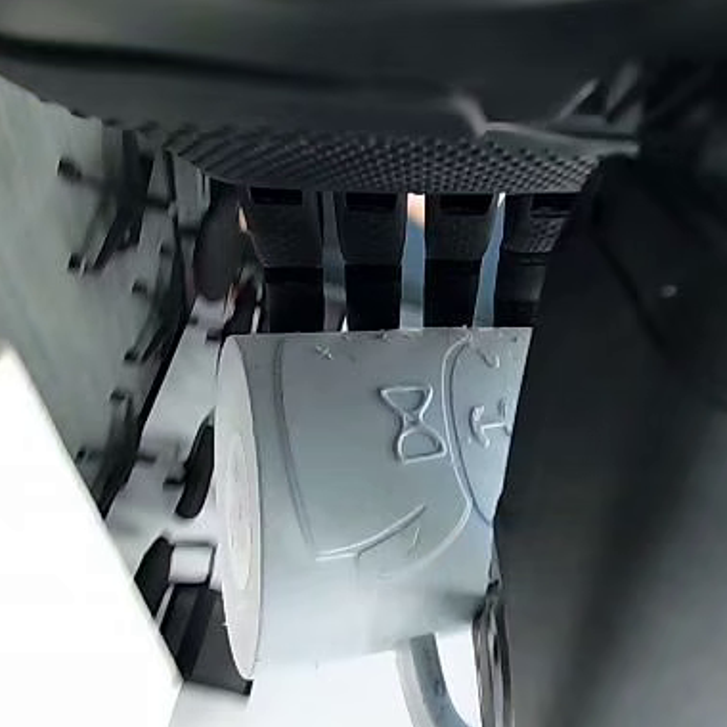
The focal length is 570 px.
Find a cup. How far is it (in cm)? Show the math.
Location: (352, 521)
Endpoints: (370, 333), (370, 653)
Apparent size = 653 − 333 = 320 px
True size ≈ 6.1 cm
Depth = focal length × true size ÷ apparent size = 570 × 6.1 ÷ 320 = 10.9 cm
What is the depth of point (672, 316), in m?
0.048
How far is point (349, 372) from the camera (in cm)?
11.1
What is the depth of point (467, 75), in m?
0.050
